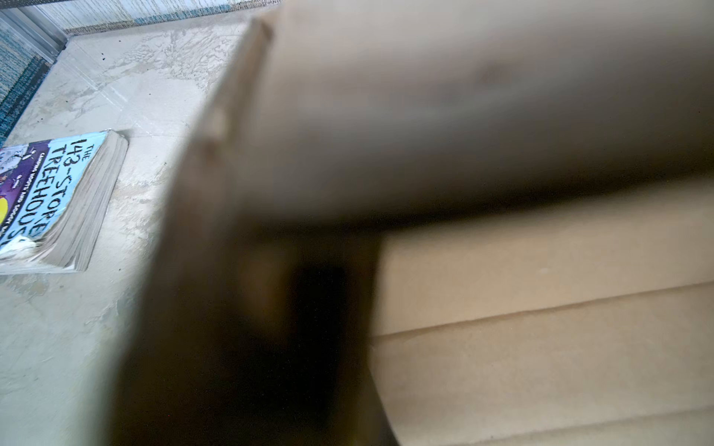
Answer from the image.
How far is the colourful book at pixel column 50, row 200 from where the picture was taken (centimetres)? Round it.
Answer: 21
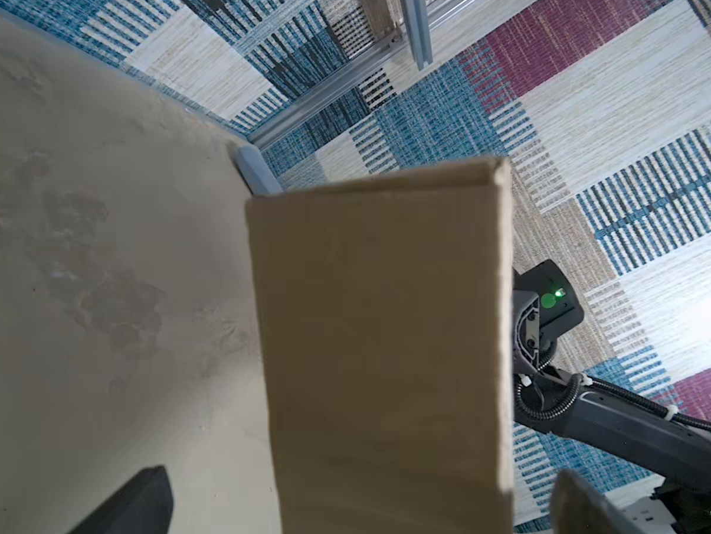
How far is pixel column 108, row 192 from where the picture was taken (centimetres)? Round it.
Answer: 38
